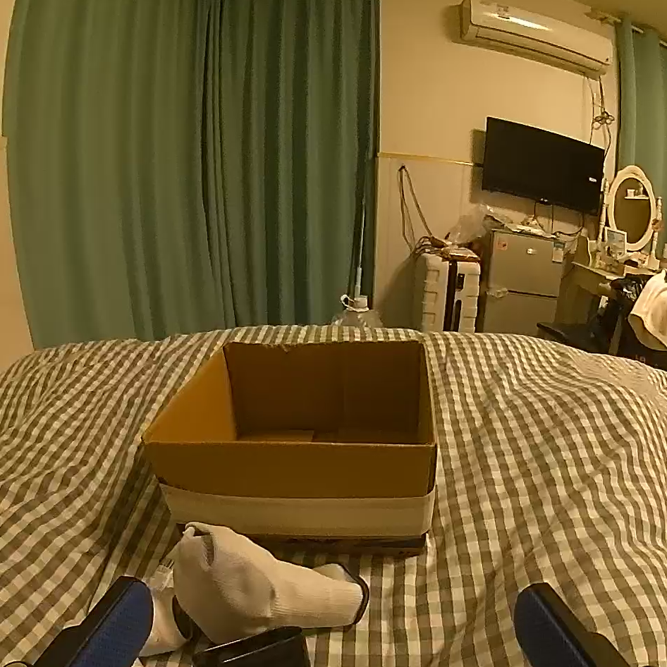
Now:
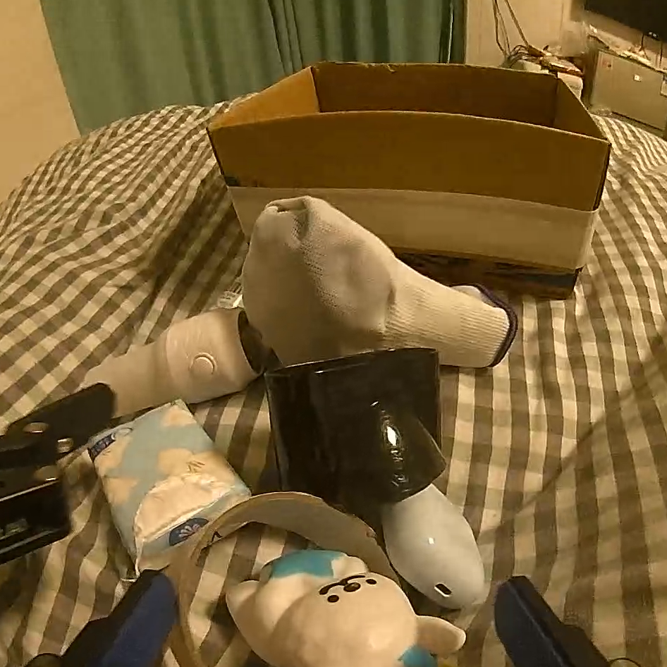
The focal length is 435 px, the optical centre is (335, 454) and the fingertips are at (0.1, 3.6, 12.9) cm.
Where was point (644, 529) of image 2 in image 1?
out of view
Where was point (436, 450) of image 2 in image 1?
out of view
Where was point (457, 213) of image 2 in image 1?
[328, 511]
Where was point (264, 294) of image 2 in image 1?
[188, 594]
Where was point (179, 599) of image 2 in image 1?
out of view
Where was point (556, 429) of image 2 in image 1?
[403, 664]
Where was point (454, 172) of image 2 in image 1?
[322, 484]
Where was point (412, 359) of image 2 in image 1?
[285, 642]
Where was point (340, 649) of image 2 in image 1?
out of view
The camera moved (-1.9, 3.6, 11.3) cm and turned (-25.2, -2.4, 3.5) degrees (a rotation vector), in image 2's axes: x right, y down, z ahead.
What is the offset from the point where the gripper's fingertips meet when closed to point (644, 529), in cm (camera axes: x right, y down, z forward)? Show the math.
Same point in image 1: out of view, so can't triangulate
Depth ≈ 12.1 cm
Right of the camera ≈ 10.7 cm
Down from the camera ≈ 2.6 cm
From the fingertips = (right, down, depth) − fingertips = (10.7, 2.6, 12.1) − (0.1, 3.6, 12.9) = (10.6, -1.0, -0.8) cm
If I closed now, would that point be between the fingertips? no
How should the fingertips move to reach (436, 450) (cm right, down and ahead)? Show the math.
Same point in image 1: out of view, so can't triangulate
Depth ≈ 15.8 cm
Right of the camera = (x − centre x) × depth / focal length = (436 − 335) × 15.8 / 435 = 3.7 cm
Down from the camera = (y − centre y) × depth / focal length = (450 − 454) × 15.8 / 435 = -0.1 cm
From the fingertips = (right, down, depth) − fingertips = (3.7, -0.1, 15.8) − (0.1, 3.6, 12.9) = (3.6, -3.7, 2.9) cm
If I closed now, would that point be between the fingertips? no
